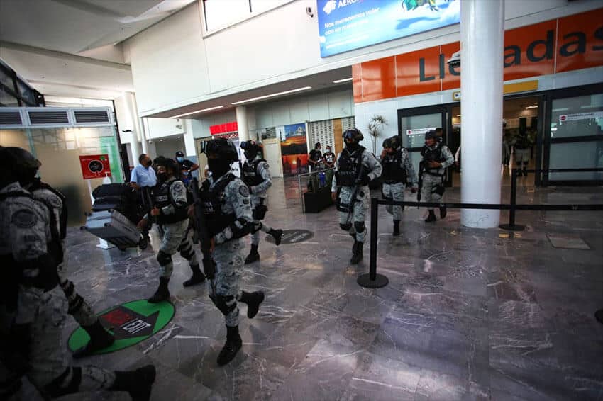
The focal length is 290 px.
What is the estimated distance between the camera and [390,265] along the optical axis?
4070 mm

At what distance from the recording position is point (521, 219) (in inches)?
221

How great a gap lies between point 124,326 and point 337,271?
255 centimetres

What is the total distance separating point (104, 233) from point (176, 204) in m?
1.72

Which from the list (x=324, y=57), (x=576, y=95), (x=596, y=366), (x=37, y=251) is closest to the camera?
(x=37, y=251)

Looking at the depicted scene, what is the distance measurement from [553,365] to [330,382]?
5.32 ft

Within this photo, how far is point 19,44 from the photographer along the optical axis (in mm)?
11414

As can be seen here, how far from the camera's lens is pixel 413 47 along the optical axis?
341 inches

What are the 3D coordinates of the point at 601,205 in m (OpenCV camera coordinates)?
(2.23, 0.03, 2.19)

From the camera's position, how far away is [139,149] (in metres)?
21.6

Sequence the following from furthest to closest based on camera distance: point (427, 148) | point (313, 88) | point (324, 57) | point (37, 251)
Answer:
1. point (313, 88)
2. point (324, 57)
3. point (427, 148)
4. point (37, 251)

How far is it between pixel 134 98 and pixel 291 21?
1633 cm

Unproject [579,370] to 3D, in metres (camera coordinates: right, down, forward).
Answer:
(1.96, 1.20, 2.08)

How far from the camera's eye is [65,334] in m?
3.11

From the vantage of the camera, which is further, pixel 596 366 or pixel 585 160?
pixel 585 160

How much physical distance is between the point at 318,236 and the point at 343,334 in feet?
9.75

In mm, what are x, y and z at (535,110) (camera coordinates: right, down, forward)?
(14320, -5541, 18062)

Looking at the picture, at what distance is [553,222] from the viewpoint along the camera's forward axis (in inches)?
208

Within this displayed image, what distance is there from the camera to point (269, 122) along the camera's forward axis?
16828 millimetres

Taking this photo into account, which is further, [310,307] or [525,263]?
[525,263]

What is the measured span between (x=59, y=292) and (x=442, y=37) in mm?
9869

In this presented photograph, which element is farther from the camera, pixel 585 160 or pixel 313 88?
pixel 313 88

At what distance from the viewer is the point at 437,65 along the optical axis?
8414 mm
